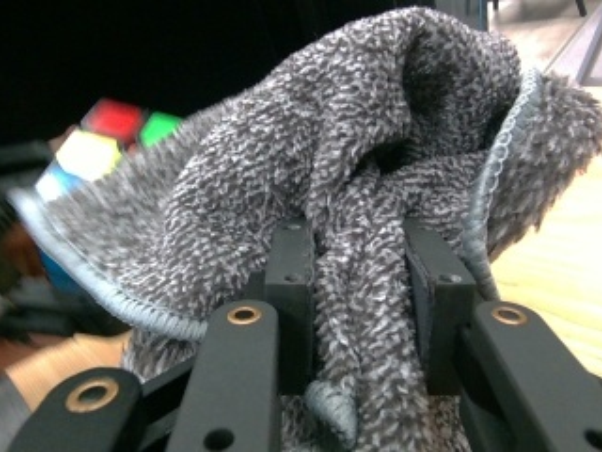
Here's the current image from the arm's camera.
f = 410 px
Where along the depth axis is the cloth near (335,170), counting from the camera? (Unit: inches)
Around 3.7 in
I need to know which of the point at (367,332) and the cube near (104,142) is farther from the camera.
The cube near (104,142)
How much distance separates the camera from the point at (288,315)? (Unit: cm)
Around 7.5 cm
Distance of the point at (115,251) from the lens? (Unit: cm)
Around 10.3 cm
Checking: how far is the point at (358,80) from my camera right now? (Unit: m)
Around 0.094 m
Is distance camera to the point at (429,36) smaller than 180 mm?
Yes
